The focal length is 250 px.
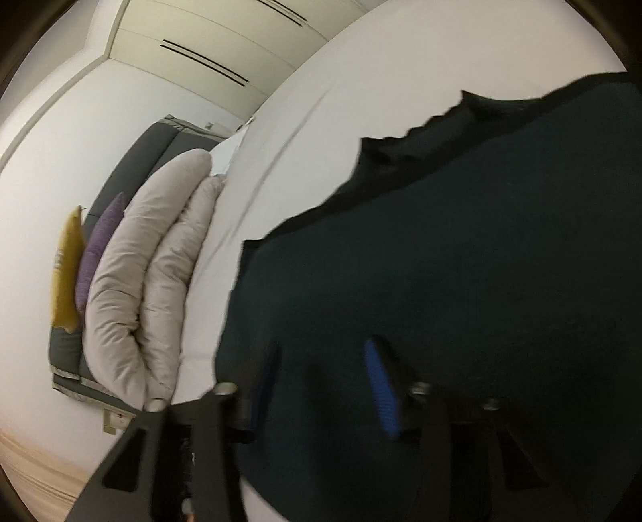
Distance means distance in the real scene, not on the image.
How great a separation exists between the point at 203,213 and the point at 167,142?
1.200m

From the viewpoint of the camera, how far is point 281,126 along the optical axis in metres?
0.542

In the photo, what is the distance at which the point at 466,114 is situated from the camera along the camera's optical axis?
118 mm

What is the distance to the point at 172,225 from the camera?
648mm

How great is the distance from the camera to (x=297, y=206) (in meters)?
0.279

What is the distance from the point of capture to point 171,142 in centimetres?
133.0

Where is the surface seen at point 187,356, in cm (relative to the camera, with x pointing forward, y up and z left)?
(45.7, -17.0, 29.0)

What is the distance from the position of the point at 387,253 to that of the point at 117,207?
2.842ft

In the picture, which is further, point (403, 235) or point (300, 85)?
point (300, 85)

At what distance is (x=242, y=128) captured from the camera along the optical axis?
1.255 meters

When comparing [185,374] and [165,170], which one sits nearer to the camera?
[185,374]

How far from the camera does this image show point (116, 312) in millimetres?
420

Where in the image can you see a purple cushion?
[100, 245]

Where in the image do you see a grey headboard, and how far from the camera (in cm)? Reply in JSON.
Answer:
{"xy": [136, 161], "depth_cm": 114.5}

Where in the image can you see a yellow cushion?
(66,273)

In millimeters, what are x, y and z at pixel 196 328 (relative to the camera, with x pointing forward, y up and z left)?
(453, -103, 258)

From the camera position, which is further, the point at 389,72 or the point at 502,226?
the point at 389,72

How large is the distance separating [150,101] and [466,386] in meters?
2.540

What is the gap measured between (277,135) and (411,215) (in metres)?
0.520

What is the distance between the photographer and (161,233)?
0.604 metres
